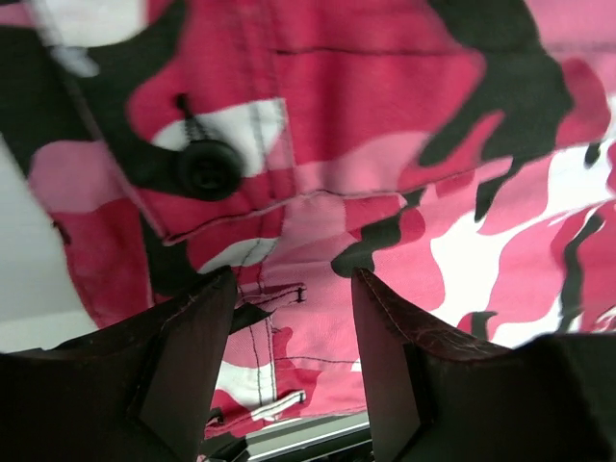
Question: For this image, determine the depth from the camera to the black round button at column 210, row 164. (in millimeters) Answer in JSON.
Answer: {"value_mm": 110}

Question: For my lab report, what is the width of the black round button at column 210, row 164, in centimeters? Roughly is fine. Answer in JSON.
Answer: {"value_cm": 2}

